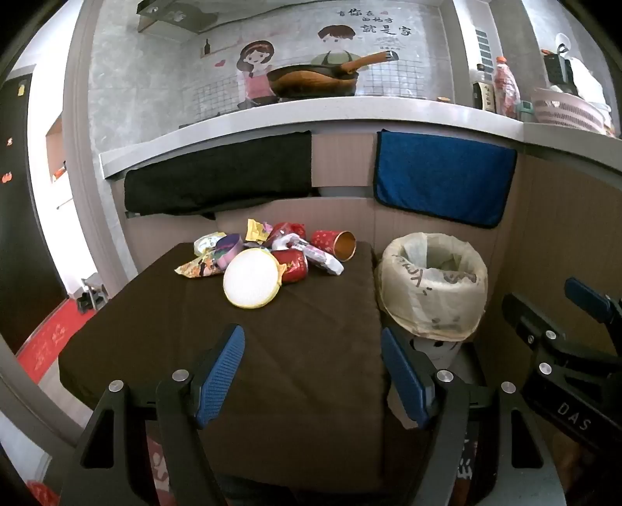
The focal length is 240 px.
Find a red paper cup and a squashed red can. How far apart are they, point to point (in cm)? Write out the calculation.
Red paper cup: at (334, 245), depth ≈ 48.2 cm
Squashed red can: at (292, 265), depth ≈ 42.4 cm
Gap in the image plane ≈ 9.1 cm
Depth gap = 48.2 − 42.4 = 5.8 cm
Straight-line distance = √(gap in the image plane² + depth gap²) = √(9.1² + 5.8²) = 10.8 cm
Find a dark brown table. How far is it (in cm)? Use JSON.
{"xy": [272, 370], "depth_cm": 27.6}
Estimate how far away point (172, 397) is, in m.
0.058
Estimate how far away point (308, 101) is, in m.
0.429
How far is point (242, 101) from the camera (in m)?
0.939
